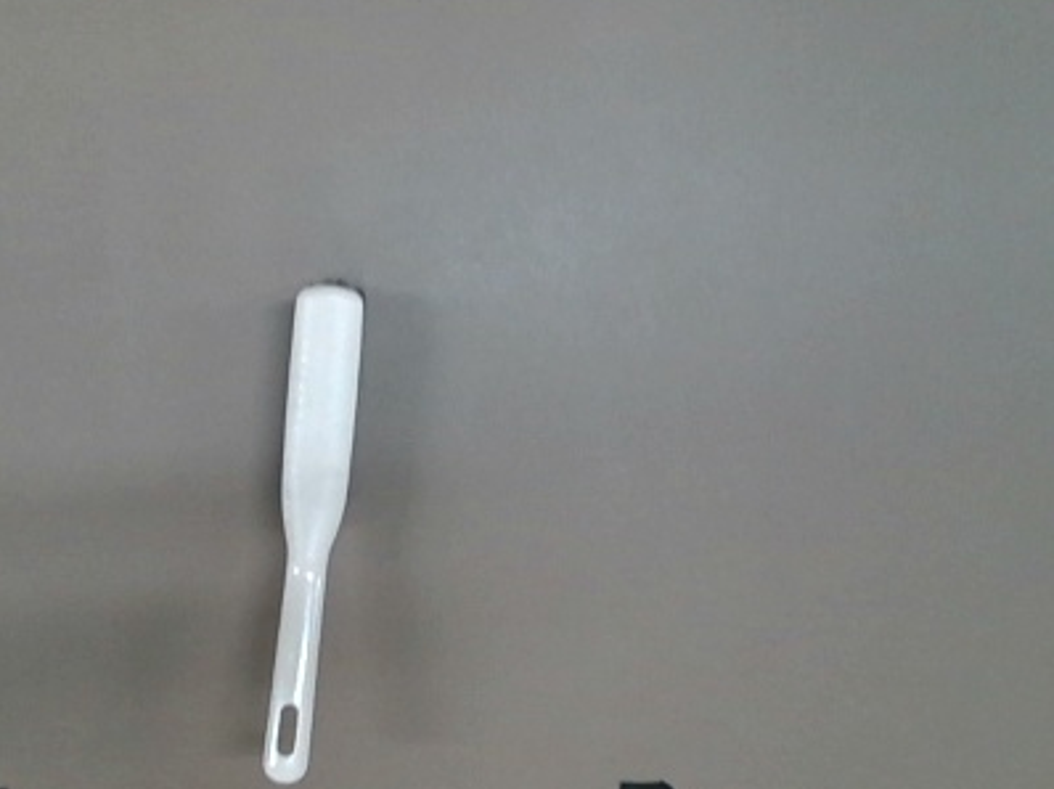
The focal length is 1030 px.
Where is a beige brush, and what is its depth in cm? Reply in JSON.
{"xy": [319, 507], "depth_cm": 58.2}
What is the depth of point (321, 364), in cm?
57.1
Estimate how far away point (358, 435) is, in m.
0.624
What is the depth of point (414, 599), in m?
0.636
